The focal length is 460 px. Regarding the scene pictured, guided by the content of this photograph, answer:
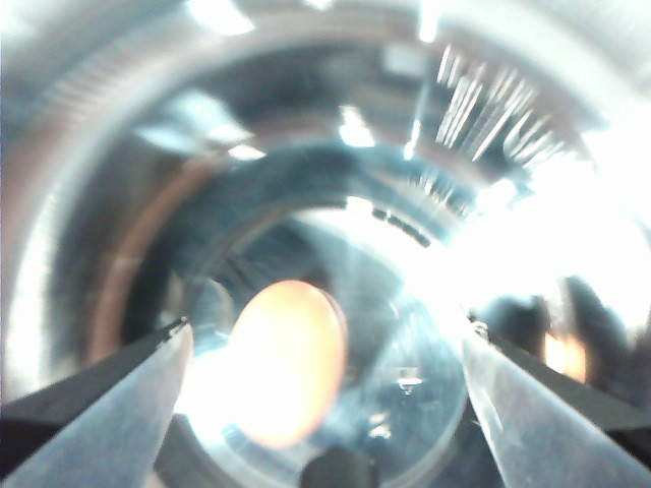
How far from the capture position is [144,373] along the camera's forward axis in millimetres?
88

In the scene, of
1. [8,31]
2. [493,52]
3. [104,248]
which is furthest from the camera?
[104,248]

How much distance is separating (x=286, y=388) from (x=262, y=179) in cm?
9.8

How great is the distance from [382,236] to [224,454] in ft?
0.416

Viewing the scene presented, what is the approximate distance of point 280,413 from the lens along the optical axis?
0.212m

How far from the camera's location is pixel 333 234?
0.747 ft

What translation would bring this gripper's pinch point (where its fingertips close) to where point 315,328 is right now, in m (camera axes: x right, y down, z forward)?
(-0.009, 0.016, 0.088)

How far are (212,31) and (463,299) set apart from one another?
0.148 metres

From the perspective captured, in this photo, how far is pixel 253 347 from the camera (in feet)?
0.720

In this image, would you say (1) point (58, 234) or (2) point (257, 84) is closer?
(1) point (58, 234)

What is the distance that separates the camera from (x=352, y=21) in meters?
0.164

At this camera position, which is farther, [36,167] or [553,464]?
[36,167]

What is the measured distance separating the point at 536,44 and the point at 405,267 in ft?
0.362

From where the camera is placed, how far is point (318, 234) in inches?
8.97

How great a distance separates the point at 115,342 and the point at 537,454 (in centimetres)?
16.4

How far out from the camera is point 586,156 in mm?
144

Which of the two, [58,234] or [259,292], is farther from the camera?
[259,292]

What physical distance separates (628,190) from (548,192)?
0.027 meters

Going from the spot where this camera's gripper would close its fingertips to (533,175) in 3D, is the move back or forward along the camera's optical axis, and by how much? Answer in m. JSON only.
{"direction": "forward", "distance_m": 0.028}

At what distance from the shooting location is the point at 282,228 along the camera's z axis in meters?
0.225

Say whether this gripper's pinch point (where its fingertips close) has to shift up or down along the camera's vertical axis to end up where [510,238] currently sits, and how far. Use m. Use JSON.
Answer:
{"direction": "up", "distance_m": 0.028}

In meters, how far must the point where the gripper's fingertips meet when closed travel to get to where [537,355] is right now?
0.091

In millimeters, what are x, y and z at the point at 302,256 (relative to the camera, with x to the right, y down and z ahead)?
(-16, 7, 229)

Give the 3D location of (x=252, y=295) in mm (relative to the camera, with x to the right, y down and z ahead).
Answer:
(-40, 26, 225)

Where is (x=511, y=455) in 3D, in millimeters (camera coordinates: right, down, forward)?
(36, 44, 94)

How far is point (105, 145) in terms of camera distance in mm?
167

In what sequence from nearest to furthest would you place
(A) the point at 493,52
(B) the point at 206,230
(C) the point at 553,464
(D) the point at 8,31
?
(C) the point at 553,464
(D) the point at 8,31
(A) the point at 493,52
(B) the point at 206,230
